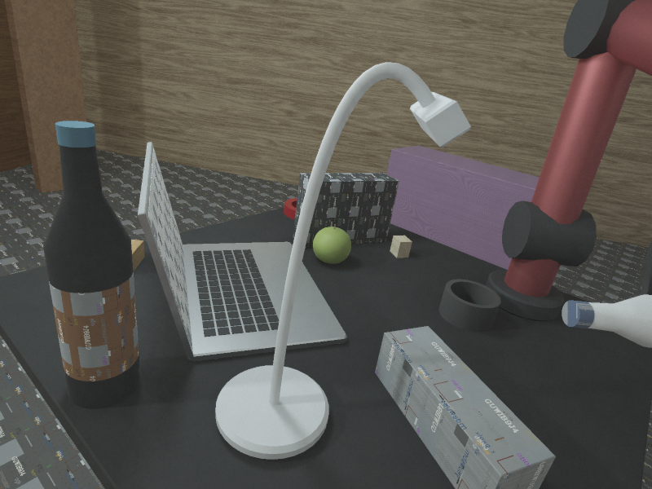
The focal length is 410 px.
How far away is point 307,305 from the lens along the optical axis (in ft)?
2.22

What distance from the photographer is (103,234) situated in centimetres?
38.8

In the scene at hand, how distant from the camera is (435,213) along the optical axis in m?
2.23

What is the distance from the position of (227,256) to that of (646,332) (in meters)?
0.64

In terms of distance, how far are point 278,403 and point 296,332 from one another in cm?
14.3

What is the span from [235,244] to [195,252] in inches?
3.41

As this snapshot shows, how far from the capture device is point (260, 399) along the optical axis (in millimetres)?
474

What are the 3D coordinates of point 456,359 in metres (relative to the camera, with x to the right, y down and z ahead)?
(0.161, 0.142, 0.507)

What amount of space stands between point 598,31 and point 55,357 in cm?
85.5

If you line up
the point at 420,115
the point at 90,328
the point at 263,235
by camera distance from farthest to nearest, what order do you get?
the point at 263,235, the point at 90,328, the point at 420,115

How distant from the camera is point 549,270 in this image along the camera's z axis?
0.74 meters

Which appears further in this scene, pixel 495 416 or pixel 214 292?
pixel 214 292

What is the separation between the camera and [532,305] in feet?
2.42

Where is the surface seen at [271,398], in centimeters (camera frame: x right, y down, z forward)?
(-6.1, 17.5, 46.6)

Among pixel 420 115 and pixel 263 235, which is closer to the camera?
pixel 420 115

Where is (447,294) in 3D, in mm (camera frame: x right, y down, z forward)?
(208, 86, 708)

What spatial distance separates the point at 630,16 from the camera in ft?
1.81

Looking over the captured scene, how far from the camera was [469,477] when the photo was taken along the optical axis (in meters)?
0.40

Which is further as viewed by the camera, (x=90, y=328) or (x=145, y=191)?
(x=145, y=191)

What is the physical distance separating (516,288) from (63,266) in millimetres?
716

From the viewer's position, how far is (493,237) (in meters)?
2.06

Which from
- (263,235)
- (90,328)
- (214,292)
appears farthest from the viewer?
(263,235)

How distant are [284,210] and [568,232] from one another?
647 millimetres
